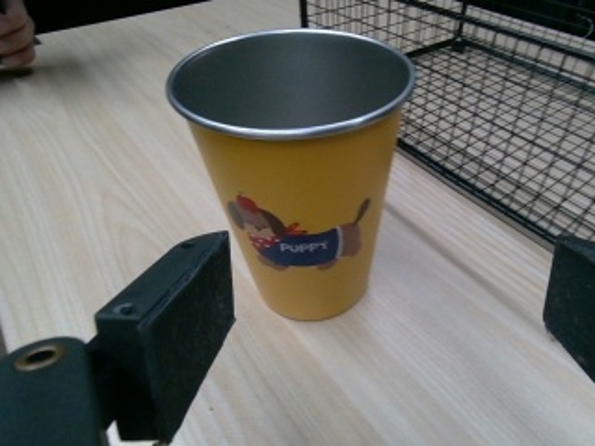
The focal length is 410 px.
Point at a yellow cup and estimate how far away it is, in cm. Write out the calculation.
Pixel: (287, 97)
Endpoints: (249, 262), (302, 30)
Span in the image = sqrt((302 - 249)^2 + (262 - 30)^2) = 238 px
Physical span ≈ 10.2 cm
Distance = focal length * physical span / span in the image = 410 * 10.2 / 238 = 17.6 cm
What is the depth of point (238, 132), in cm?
11.2
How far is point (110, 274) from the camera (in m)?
0.218
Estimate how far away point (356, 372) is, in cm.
18.0
